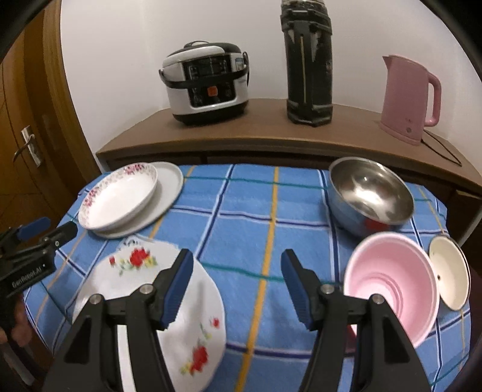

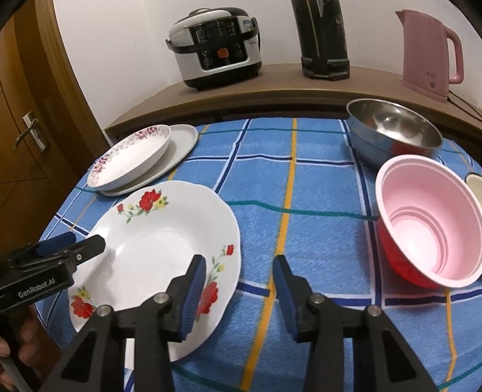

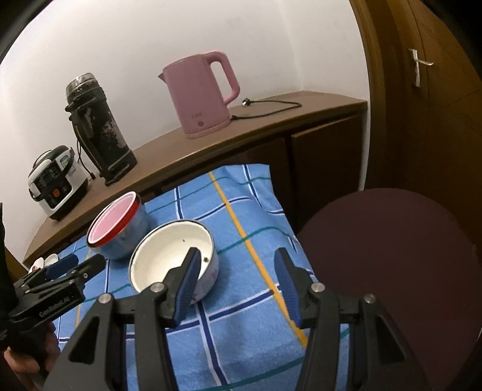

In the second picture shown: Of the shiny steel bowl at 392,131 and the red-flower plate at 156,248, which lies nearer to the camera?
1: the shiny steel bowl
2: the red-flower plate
2
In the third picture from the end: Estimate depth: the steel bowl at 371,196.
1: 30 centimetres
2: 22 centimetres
2
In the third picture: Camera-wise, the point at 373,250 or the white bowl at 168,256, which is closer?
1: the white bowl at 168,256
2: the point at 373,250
1
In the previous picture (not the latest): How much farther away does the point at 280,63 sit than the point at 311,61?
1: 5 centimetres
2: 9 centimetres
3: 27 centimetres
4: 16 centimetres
3
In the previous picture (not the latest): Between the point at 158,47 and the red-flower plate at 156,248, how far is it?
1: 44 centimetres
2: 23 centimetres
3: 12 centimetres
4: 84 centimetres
4
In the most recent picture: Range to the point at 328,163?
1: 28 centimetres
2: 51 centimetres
2
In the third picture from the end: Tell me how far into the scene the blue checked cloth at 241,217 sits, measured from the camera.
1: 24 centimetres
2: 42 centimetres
1
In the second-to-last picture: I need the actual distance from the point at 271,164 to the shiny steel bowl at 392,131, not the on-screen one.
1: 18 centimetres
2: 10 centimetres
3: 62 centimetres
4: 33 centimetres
1
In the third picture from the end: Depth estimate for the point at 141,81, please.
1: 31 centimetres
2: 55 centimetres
2
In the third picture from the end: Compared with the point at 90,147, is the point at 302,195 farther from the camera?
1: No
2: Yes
1
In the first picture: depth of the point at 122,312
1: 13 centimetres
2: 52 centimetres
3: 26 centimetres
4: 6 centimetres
4
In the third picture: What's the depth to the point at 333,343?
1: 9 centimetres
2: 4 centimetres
2
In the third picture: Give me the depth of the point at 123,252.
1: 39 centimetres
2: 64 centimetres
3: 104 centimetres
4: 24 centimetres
4
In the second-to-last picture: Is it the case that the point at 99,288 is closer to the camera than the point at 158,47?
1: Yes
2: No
1
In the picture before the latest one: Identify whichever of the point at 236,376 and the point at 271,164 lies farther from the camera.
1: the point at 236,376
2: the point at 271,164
2
